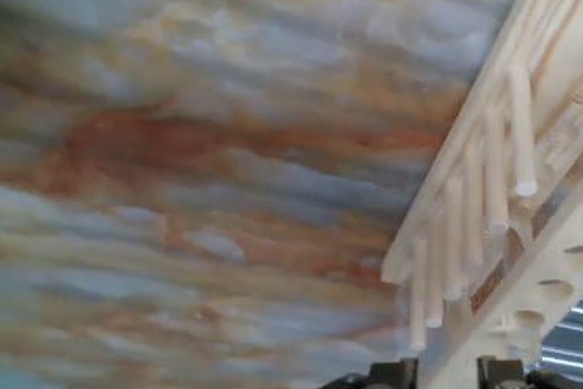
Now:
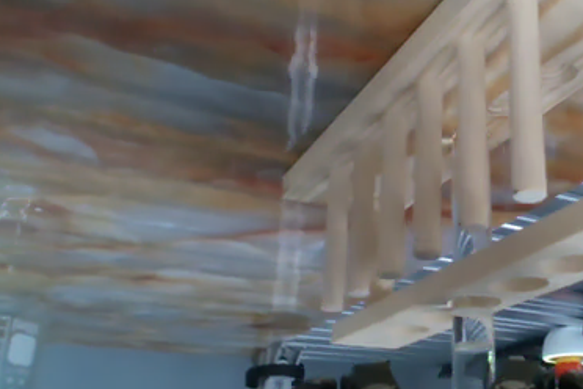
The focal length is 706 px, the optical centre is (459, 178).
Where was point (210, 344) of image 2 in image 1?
out of view
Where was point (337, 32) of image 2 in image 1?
[405, 124]
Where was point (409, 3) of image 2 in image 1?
[450, 95]
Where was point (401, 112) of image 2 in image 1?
[455, 181]
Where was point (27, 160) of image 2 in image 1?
[195, 264]
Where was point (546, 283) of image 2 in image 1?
[571, 288]
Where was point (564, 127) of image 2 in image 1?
out of view
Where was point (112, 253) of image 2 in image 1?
[252, 363]
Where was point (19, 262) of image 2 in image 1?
[181, 379]
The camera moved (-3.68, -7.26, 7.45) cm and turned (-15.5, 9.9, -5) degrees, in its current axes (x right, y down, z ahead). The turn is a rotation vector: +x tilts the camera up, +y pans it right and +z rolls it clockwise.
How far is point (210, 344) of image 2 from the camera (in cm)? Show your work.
Same point in image 1: out of view, so can't triangulate
Estimated depth ≈ 76.3 cm
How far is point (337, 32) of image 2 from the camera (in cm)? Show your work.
Same point in image 1: (405, 124)
Lens distortion: small
Without the rotation = (405, 124) rotated by (15.5, -9.9, 5) degrees = (286, -93)
Shift in y = -93 − 32 = -125 px
Pixels from centre = -93 − 178 = -271 px
Depth = (focal length × move down − pixels from centre × move ahead) / shift = (706 × (-7.26) − (-271) × 7.45) / (-125) = (-5125.56 − (-2018.95)) / (-125) = -3106.61 / (-125) = 24.9 cm
